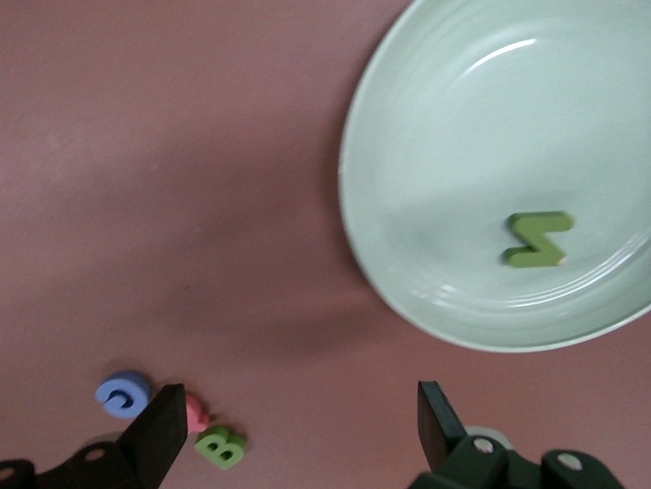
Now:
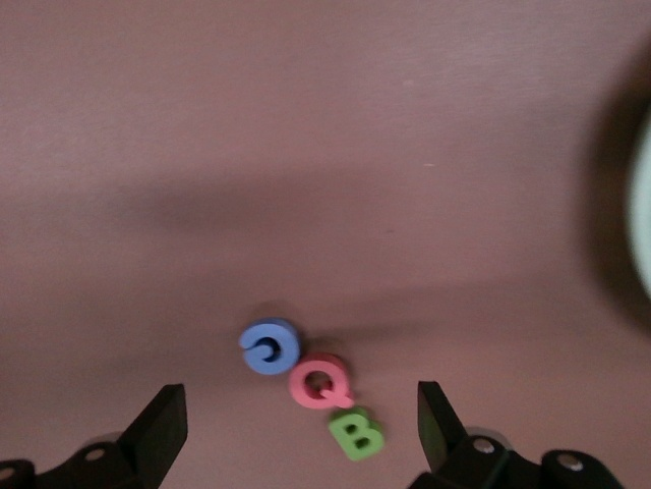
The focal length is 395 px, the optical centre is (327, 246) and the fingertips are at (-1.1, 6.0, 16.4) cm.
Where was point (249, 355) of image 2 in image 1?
[108, 405]
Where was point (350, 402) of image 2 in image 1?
[205, 426]
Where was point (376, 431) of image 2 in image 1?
[235, 444]
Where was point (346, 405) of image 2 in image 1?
[202, 429]
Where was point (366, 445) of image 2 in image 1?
[231, 456]
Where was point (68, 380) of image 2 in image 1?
out of view
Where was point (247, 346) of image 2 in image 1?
[104, 399]
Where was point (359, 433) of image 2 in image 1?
[221, 448]
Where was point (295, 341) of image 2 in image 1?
[141, 388]
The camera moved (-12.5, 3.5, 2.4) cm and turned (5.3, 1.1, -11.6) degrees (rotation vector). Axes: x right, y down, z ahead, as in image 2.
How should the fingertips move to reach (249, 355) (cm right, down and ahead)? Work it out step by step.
In image 1: (108, 405)
Lens distortion: small
With the camera's turn undone = (108, 405) rotated by (-5.3, -1.1, 11.6) degrees = (57, 400)
Shift in x = 57 - 249 = -192 px
Pixels from centre = 57 - 327 = -270 px
Depth = (focal length * move right - pixels from centre * move ahead) / shift = (395 * (-12.5) - (-270) * 2.4) / (-192) = (-4937.5 - (-648)) / (-192) = -4289.5 / (-192) = 22.3 cm
Right of the camera = (x - centre x) * depth / focal length = (249 - 327) * 22.3 / 395 = -4.4 cm
Down from the camera = (y - centre y) * depth / focal length = (355 - 246) * 22.3 / 395 = 6.2 cm
From the fingertips = (right, down, depth) - fingertips = (-4.4, 6.2, 22.3) - (-1.1, 6.0, 16.4) = (-3.3, 0.2, 5.9) cm
If I closed now, would that point be between the fingertips? no
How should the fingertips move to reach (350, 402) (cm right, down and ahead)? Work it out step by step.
In image 1: (205, 426)
Lens distortion: small
With the camera's turn undone = (205, 426) rotated by (-5.3, -1.1, 11.6) degrees = (152, 442)
Shift in x = 152 - 350 = -198 px
Pixels from centre = 152 - 327 = -175 px
Depth = (focal length * move right - pixels from centre * move ahead) / shift = (395 * (-12.5) - (-175) * 2.4) / (-198) = (-4937.5 - (-420)) / (-198) = -4517.5 / (-198) = 22.8 cm
Right of the camera = (x - centre x) * depth / focal length = (350 - 327) * 22.8 / 395 = 1.3 cm
Down from the camera = (y - centre y) * depth / focal length = (402 - 246) * 22.8 / 395 = 9.0 cm
From the fingertips = (right, down, depth) - fingertips = (1.3, 9.0, 22.8) - (-1.1, 6.0, 16.4) = (2.4, 3.0, 6.4) cm
If I closed now, would that point be between the fingertips? no
